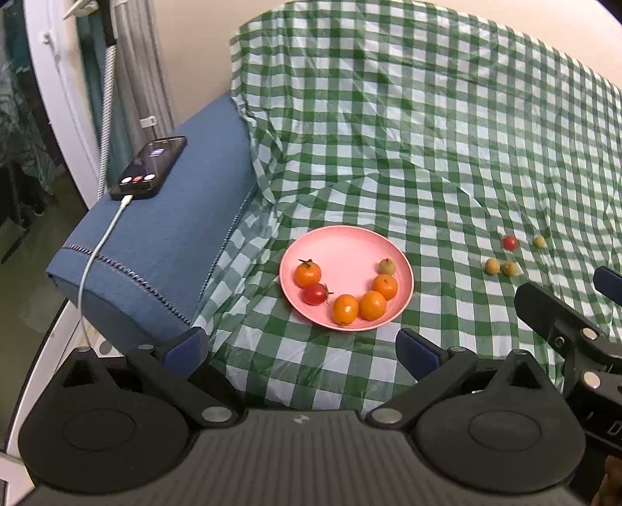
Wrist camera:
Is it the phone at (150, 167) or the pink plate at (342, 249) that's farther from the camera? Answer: The pink plate is further away.
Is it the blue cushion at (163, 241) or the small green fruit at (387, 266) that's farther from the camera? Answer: The small green fruit is further away.
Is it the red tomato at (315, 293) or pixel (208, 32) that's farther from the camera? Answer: Pixel (208, 32) is further away.
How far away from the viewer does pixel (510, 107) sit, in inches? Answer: Maybe 21.4in.
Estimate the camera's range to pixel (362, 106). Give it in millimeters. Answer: Roughly 620mm.
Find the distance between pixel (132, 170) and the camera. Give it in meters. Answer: 0.355m or so.
